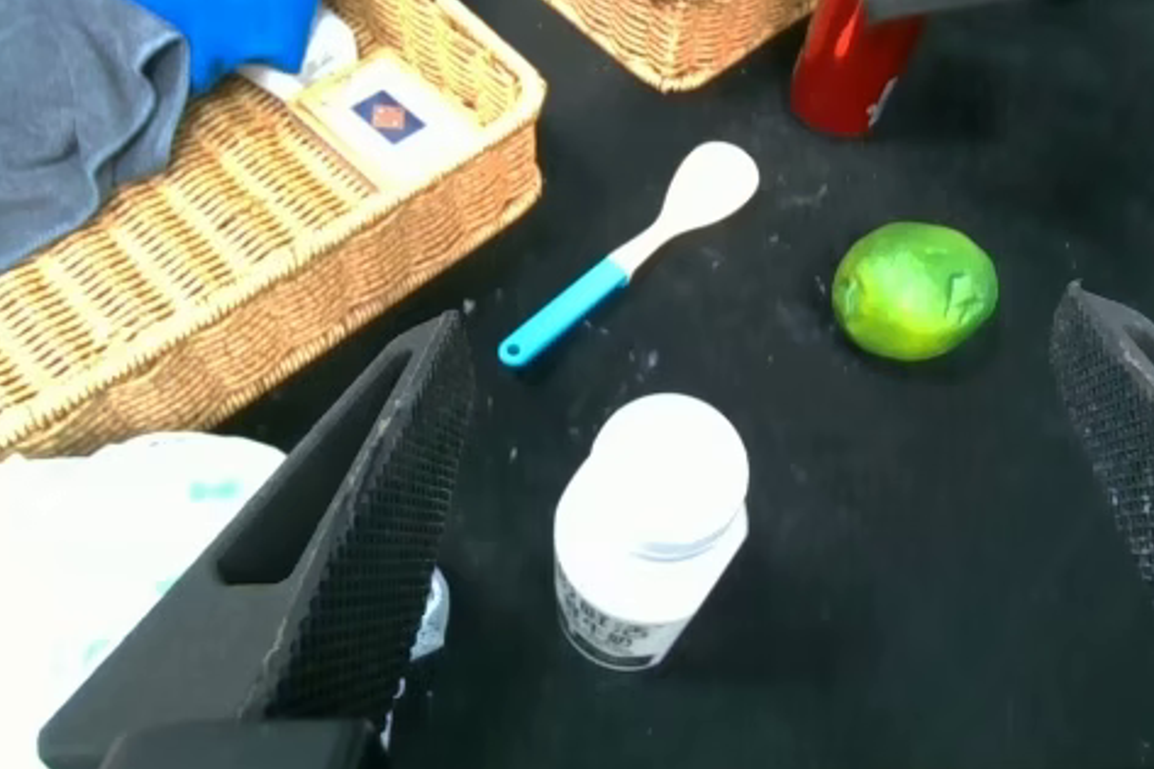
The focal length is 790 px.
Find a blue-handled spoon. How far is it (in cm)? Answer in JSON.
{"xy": [716, 184], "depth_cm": 42.8}
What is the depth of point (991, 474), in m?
0.374
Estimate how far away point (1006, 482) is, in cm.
37.4
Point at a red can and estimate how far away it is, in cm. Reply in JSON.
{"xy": [855, 52], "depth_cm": 41.7}
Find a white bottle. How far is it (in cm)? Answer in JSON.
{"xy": [650, 513], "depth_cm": 19.2}
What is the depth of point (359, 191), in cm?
38.6
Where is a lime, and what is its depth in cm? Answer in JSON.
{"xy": [916, 286], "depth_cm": 35.6}
